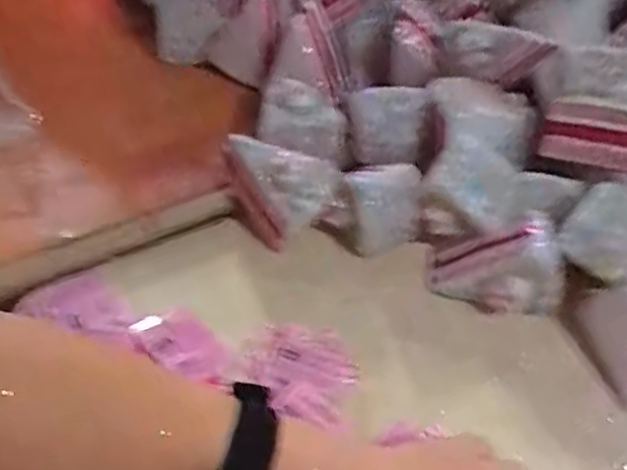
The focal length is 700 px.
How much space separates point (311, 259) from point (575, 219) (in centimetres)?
19.3

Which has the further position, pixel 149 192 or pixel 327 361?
pixel 149 192

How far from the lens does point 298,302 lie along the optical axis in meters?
0.515

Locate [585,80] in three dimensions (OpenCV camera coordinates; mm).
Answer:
(218, -124, 578)

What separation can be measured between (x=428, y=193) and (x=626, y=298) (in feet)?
0.514

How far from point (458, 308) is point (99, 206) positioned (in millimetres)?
286

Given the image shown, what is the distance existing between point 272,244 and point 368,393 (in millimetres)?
142

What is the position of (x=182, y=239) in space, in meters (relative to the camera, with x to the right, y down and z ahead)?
(-0.102, 0.004, 0.540)

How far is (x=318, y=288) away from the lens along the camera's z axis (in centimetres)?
52.9

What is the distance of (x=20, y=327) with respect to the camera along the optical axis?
0.290m

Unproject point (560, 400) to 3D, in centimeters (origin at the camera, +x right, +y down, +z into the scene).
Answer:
(17.1, 11.5, 48.9)

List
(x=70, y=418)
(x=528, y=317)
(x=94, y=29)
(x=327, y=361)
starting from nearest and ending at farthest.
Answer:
(x=70, y=418)
(x=327, y=361)
(x=528, y=317)
(x=94, y=29)

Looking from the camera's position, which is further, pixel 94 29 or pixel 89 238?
pixel 94 29

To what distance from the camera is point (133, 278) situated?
20.19 inches

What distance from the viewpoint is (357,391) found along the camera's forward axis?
0.463 meters

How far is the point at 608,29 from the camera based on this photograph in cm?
63.8

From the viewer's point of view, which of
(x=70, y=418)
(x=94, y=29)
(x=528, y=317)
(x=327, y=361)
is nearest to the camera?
(x=70, y=418)

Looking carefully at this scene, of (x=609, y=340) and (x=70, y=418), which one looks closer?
(x=70, y=418)

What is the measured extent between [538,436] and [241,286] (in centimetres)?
23.2

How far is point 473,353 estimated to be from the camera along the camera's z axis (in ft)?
1.663

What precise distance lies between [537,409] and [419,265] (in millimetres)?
135

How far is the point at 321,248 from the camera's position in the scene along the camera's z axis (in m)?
0.547

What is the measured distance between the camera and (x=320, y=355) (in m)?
0.469
